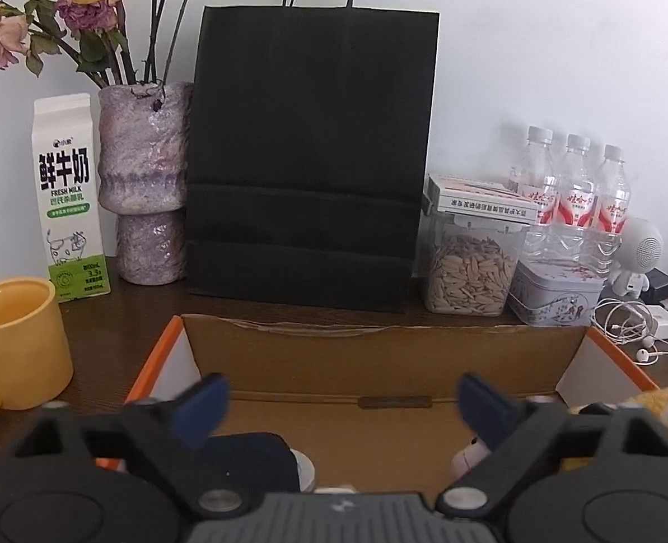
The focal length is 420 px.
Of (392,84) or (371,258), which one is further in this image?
(371,258)

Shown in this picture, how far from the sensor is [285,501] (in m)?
0.06

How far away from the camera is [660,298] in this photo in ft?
1.68

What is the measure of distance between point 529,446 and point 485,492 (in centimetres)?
1.9

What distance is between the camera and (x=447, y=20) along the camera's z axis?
17.72 inches

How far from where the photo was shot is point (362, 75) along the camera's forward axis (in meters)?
0.39

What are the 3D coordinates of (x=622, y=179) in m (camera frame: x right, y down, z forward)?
(0.402, -0.129, 0.472)

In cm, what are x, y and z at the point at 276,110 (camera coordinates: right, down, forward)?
(-6.0, -16.5, 40.6)

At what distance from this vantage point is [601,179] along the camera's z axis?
48.3 centimetres

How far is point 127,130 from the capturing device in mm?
396

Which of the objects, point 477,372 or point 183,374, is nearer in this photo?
point 183,374

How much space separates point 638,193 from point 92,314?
2.495 feet

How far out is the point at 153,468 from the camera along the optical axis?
0.07 m

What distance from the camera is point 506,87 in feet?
1.56

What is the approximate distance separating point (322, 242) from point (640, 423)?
1.277 feet

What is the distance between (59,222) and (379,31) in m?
0.40

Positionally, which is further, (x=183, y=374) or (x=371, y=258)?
(x=371, y=258)
